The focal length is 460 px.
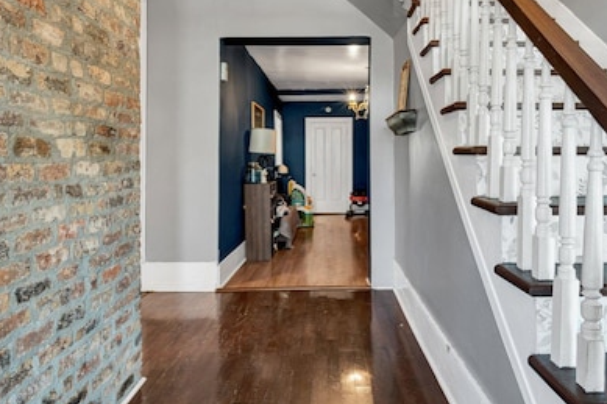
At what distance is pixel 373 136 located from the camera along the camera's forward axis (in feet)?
12.4

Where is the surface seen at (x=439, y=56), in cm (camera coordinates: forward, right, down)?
(215, 67, -72)

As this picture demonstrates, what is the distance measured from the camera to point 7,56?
1.32 meters

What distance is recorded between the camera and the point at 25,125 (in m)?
1.42

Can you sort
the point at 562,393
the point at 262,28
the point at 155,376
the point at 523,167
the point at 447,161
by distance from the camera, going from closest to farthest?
the point at 562,393 → the point at 523,167 → the point at 447,161 → the point at 155,376 → the point at 262,28

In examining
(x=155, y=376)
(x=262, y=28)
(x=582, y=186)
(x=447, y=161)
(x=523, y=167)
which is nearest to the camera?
(x=523, y=167)

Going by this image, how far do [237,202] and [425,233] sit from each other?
254 cm

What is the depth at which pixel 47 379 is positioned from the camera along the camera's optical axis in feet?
5.22

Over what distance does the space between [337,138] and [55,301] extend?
26.2ft

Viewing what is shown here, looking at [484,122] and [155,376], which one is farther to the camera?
[155,376]

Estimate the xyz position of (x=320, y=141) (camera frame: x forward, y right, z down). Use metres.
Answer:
(9.29, 0.38, -1.28)

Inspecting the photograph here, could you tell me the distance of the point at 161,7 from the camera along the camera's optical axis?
3.79 m

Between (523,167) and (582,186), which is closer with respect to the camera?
(523,167)

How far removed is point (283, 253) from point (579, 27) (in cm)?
398

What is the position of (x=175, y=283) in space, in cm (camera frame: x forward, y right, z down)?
(394, -105, 66)

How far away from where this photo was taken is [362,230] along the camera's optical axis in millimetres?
7217

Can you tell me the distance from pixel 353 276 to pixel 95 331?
270 cm

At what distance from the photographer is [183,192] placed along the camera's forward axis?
3906 millimetres

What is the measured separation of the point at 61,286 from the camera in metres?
1.64

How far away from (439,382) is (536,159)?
1424 millimetres

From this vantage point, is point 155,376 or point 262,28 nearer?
point 155,376

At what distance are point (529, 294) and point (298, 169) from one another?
8222 mm

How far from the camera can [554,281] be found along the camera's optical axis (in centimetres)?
113
